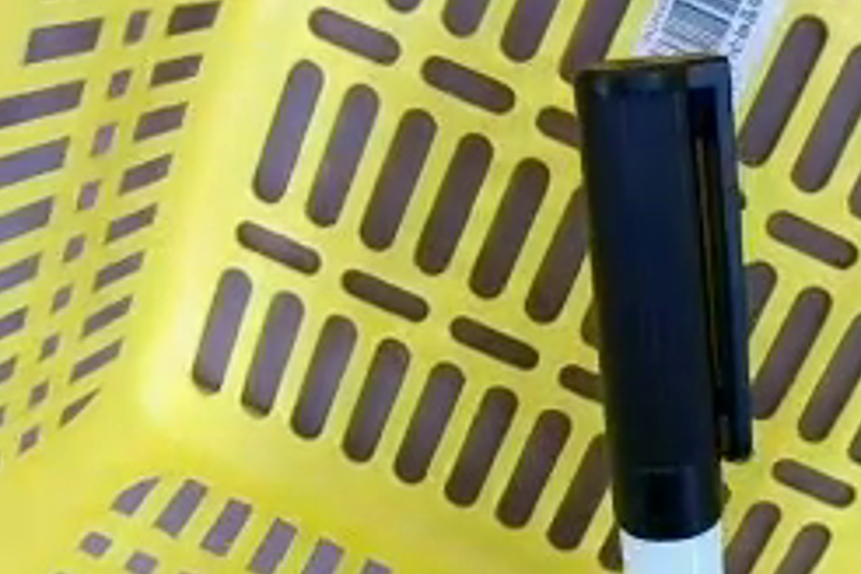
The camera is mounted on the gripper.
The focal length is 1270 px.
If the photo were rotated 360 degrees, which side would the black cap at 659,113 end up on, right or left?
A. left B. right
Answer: B. right
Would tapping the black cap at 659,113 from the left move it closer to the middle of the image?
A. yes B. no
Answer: B. no
